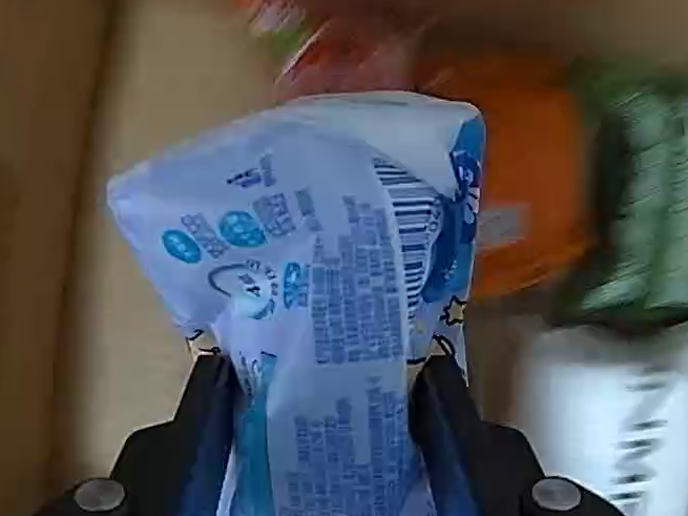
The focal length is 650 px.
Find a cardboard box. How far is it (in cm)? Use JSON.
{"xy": [107, 44], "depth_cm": 26.7}
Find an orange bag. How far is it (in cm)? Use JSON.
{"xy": [534, 205], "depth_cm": 25.4}
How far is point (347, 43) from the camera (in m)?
0.258
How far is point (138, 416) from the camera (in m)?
0.242
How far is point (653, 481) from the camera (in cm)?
22.2
